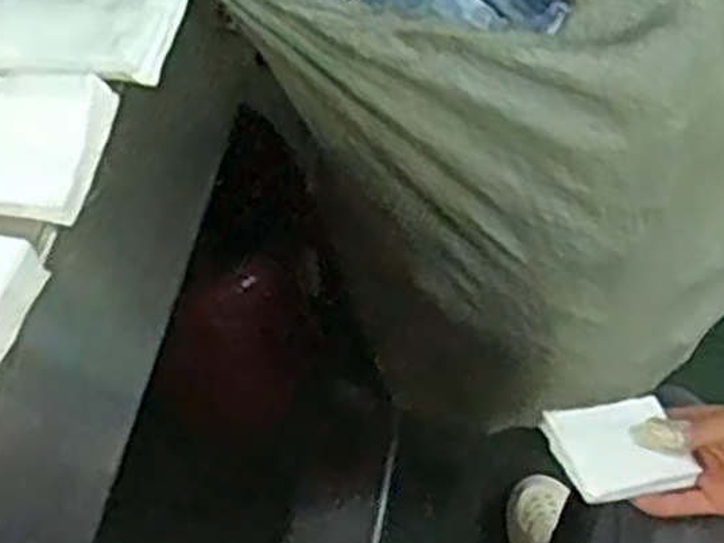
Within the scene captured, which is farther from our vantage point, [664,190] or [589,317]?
[589,317]

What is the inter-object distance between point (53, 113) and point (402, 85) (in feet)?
0.833

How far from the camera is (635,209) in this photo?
830 millimetres

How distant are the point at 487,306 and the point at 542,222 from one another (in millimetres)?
146

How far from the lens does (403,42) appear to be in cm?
64.1

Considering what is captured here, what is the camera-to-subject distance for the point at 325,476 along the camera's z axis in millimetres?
1270

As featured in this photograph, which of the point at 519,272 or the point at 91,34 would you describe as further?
the point at 519,272

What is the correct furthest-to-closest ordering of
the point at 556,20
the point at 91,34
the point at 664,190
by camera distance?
the point at 664,190 > the point at 556,20 > the point at 91,34

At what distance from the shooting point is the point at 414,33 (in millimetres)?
641

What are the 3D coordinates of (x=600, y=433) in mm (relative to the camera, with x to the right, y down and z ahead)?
(170, 115, 692)

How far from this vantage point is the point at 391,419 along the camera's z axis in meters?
1.259

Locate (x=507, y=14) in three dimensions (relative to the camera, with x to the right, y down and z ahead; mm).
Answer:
(130, -227, 878)

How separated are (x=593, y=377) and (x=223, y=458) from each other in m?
0.467

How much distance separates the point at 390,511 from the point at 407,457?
7.5cm

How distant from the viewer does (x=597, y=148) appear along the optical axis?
0.759 meters

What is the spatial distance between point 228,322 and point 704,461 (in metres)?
0.633

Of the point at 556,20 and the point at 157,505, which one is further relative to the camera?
the point at 157,505

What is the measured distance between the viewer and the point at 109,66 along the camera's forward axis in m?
0.493

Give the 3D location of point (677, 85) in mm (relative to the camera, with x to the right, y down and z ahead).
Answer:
(254, -150, 782)

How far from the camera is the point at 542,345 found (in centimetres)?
98.3

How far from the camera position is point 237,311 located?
118.9cm

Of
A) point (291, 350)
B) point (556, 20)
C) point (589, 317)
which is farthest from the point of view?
point (291, 350)

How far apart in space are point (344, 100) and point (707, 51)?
0.362 metres
